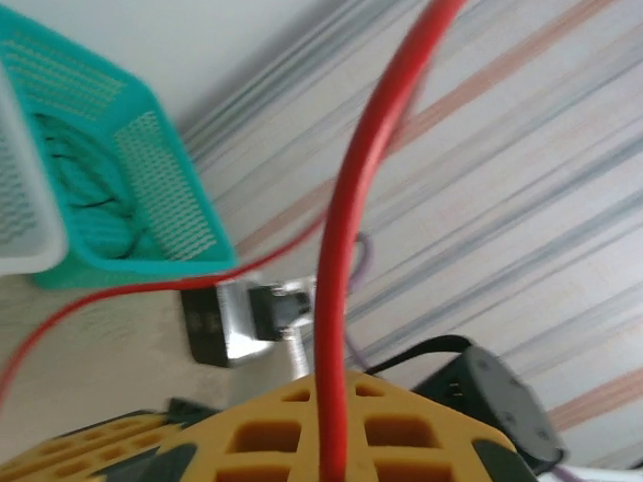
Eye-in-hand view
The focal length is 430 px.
[request] Would you say the spot at pixel 374,14 lies more than 50 inches from where the camera is? Yes or no?
[reply] No
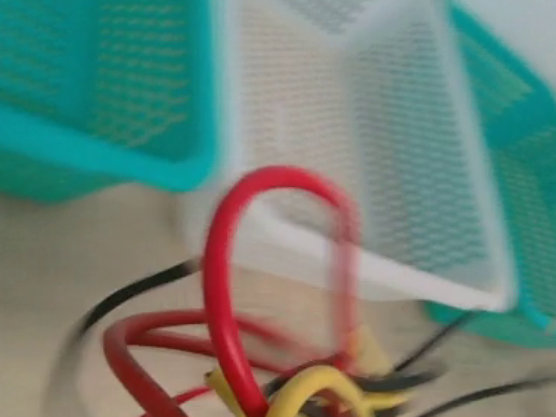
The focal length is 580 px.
[request] Would you say the spot at pixel 115,86 lies more than 7 inches from where the camera is? Yes or no?
[reply] Yes
